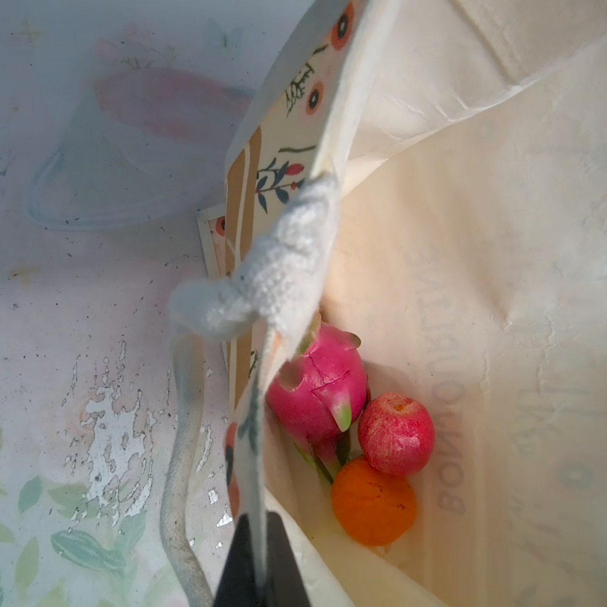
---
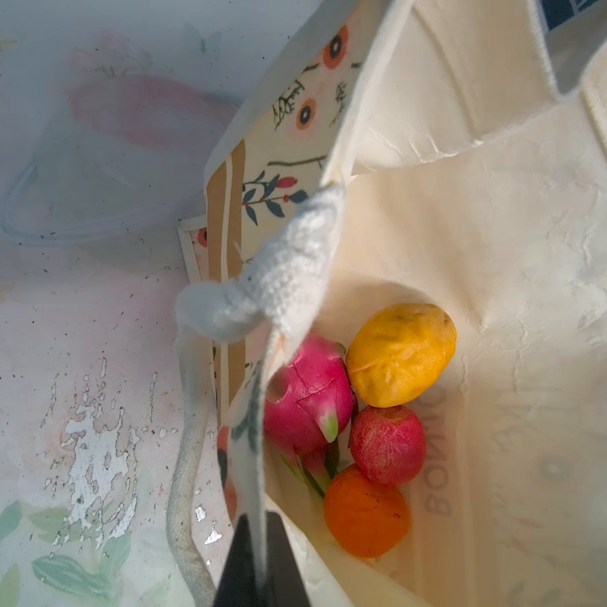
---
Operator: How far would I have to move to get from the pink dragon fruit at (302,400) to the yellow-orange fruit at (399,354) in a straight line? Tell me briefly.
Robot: They're about 73 mm apart.
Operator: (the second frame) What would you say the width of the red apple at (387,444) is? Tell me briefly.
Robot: Close to 54 mm.
